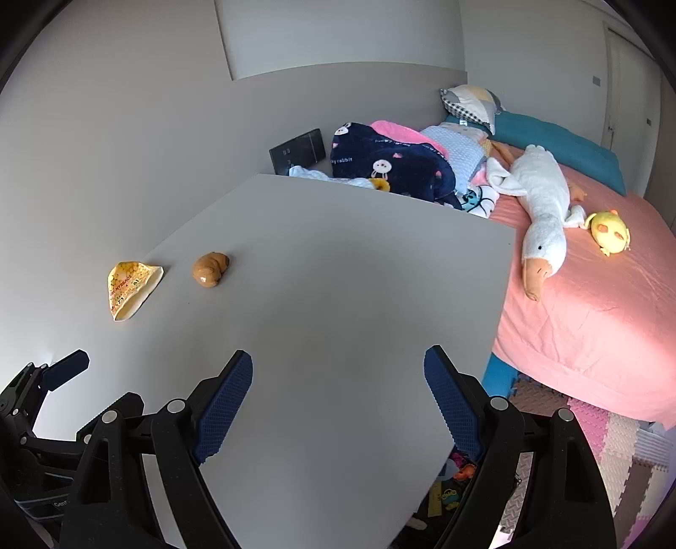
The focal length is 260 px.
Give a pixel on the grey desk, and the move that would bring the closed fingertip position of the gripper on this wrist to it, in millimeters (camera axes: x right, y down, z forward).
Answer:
(338,275), offset (0, -46, 133)

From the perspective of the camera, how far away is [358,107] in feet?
2.24

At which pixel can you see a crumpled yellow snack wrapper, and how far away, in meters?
(129, 287), 0.287 meters

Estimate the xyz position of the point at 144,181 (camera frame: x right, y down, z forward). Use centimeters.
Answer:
(-31.9, -16.9, 31.5)

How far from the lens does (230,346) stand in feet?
0.72

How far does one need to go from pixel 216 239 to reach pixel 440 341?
32.4 cm

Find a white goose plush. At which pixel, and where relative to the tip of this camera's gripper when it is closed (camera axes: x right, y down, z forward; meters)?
(541, 203), offset (0.664, -0.300, 0.496)

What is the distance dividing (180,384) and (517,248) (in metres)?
0.81

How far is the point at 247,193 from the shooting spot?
44.0 cm

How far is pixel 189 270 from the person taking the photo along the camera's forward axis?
1.015 feet

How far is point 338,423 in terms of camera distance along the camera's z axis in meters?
0.16

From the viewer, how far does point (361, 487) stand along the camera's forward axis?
0.13 meters

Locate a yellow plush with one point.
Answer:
[609,230]

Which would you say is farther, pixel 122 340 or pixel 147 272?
pixel 147 272

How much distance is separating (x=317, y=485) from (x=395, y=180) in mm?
521

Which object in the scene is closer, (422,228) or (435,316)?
(435,316)

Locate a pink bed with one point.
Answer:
(592, 304)

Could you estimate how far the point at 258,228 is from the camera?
0.35 metres

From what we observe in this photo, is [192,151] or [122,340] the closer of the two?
[122,340]

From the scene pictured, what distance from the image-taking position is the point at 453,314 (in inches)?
8.29

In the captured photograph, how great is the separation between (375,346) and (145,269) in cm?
33.6

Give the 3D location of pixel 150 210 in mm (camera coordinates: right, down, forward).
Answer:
(-320, -125, 346)
